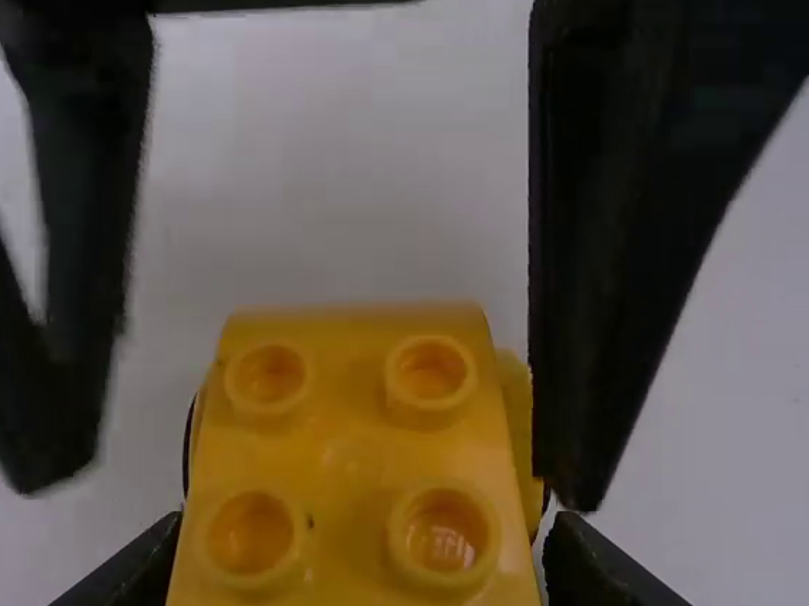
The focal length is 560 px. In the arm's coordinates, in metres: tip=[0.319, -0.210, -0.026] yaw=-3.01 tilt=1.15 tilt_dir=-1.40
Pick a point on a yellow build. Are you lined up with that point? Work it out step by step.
Yellow build: pixel (347, 467)
Where the gripper would land if lowered straight down: (364, 547)
Offset right in the picture ≈ 0.001 m
Offset up in the picture ≈ -0.007 m (measured parallel to the ground, though from here the point appears above the landing spot)
Picture right, in the arm's axes = (cos(yaw), sin(yaw)) = (cos(-3.01), sin(-3.01)) = (-0.991, -0.131)
Picture up, in the arm's axes = (-sin(yaw), cos(yaw)) = (0.131, -0.991)
Move = offset right * picture right + offset up * picture up = 0.001 * (-0.991, -0.131) + (-0.007) * (0.131, -0.991) = (-0.002, 0.007) m
New position = tip + move = (0.319, -0.210) + (-0.002, 0.007) = (0.317, -0.203) m
Length of the move = sqrt((-0.002)^2 + 0.007^2) = 0.007 m
Lined up (within 0.02 m)? 0.007 < 0.02, so yes
